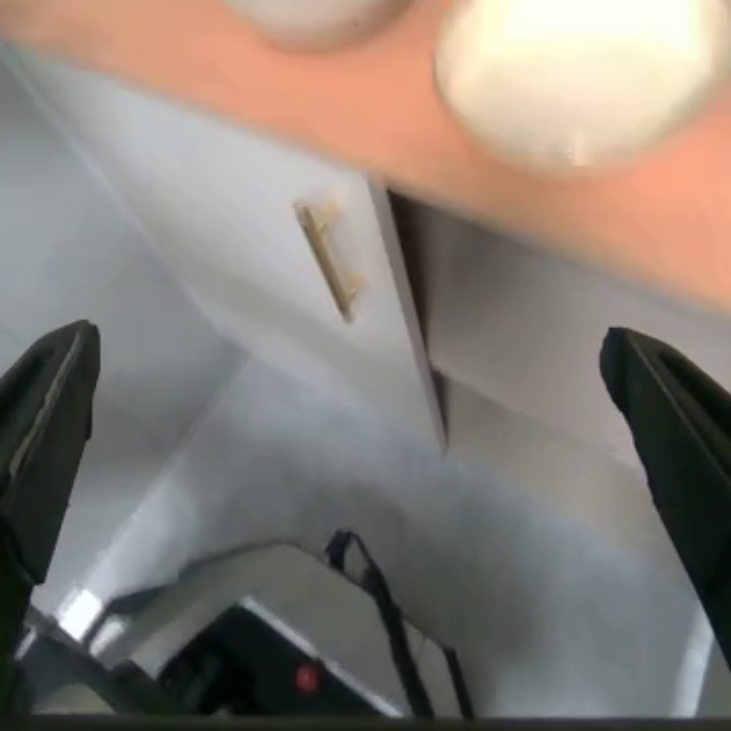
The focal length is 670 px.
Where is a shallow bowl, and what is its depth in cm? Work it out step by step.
Location: (586, 64)
Opposite edges: (437, 82), (721, 82)
Apparent size = 721 - 437 = 284 px
Real size ≈ 13.6 cm
Distance = focal length · real size / apparent size = 670 · 13.6 / 284 = 32.1 cm
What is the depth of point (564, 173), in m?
0.335
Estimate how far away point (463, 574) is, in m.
0.991
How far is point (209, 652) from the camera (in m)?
0.840
